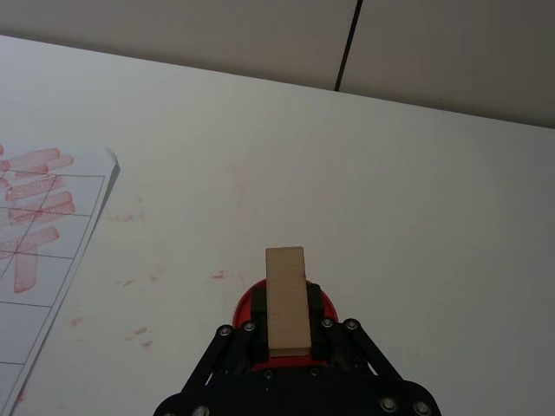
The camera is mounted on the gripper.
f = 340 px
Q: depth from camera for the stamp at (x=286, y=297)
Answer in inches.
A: approximately 6.0 inches
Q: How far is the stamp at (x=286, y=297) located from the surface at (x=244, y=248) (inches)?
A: approximately 3.7 inches
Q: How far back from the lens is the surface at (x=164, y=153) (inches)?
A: approximately 10.7 inches
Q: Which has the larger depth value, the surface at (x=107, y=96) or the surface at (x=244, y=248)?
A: the surface at (x=107, y=96)
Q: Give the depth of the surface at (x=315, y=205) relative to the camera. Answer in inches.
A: approximately 10.3 inches
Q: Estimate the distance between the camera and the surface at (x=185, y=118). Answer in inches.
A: approximately 11.4 inches
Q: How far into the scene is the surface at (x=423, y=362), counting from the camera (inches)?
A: approximately 8.5 inches
